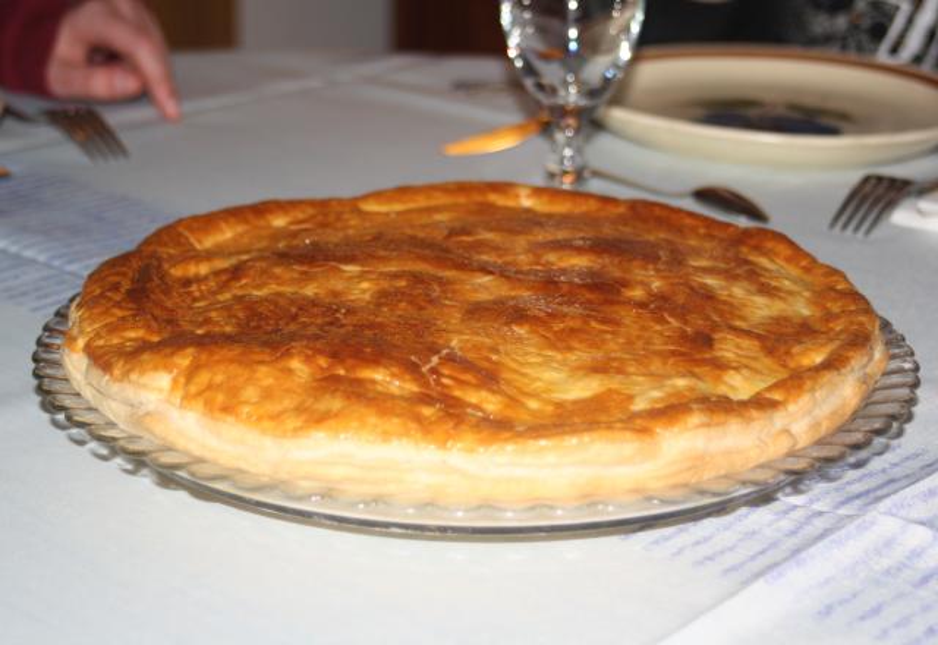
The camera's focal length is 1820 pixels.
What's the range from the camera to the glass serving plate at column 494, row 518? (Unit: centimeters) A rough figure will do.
60
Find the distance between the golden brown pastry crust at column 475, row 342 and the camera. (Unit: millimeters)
659
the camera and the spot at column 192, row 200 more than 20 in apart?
Yes
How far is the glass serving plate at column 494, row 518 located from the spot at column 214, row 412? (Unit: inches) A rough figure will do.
4
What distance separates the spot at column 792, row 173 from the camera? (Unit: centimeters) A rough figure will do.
95
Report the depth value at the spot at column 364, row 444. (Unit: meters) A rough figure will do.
0.61
